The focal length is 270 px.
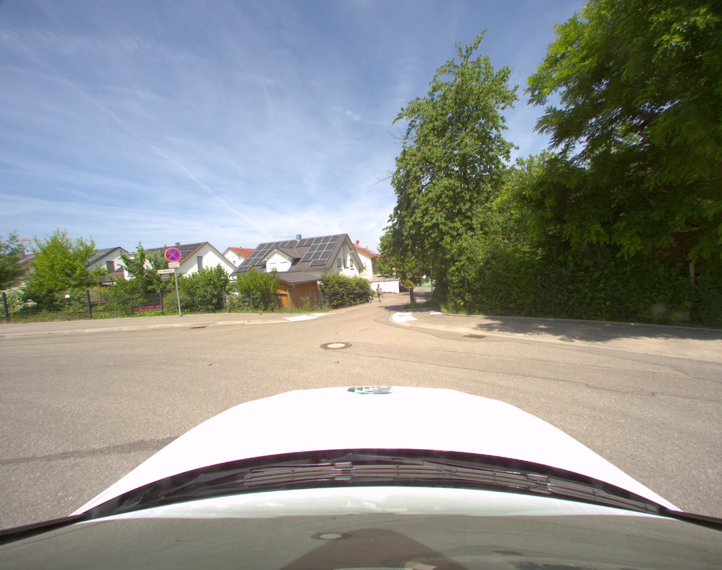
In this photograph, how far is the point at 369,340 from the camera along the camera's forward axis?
725 centimetres

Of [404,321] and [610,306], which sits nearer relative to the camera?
[610,306]

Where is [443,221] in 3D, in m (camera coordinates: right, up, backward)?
(3.36, 2.57, -11.00)

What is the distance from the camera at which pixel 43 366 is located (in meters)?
5.52

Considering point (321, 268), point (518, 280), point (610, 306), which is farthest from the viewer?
point (321, 268)

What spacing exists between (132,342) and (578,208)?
12639 millimetres

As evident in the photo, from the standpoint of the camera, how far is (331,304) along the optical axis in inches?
735

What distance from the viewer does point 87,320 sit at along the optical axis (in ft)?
36.9

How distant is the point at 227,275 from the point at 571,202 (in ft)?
52.6

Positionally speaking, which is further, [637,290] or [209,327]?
[209,327]

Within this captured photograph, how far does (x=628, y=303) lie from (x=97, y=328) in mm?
16269

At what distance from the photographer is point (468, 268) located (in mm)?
10640

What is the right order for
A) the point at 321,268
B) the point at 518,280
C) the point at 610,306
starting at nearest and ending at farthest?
the point at 610,306
the point at 518,280
the point at 321,268

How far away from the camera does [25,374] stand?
16.6 ft

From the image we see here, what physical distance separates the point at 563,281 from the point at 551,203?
2.54m

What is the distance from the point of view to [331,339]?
7.41m

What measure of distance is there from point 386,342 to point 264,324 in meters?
5.60

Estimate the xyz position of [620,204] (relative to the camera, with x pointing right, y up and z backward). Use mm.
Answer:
(8309, 2553, -8554)

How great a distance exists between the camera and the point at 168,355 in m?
6.18

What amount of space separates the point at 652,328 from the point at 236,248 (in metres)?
65.9

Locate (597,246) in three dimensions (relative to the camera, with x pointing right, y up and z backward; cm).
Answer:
(656, 105, -741)

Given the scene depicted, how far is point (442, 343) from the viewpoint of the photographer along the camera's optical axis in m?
6.49

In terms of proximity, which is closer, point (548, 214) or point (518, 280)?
point (548, 214)
